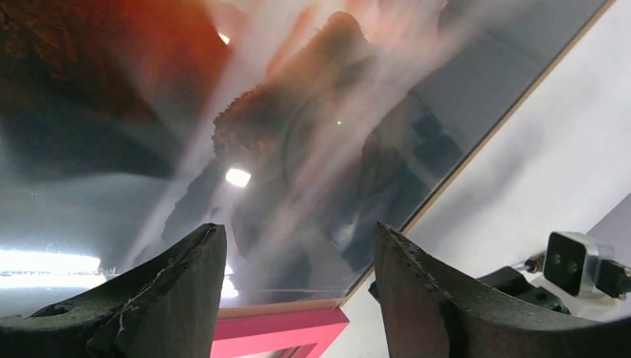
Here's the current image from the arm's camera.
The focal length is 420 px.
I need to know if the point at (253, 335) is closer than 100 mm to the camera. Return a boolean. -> false
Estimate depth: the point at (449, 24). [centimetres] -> 21.8 cm
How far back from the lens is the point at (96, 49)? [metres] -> 0.127 m
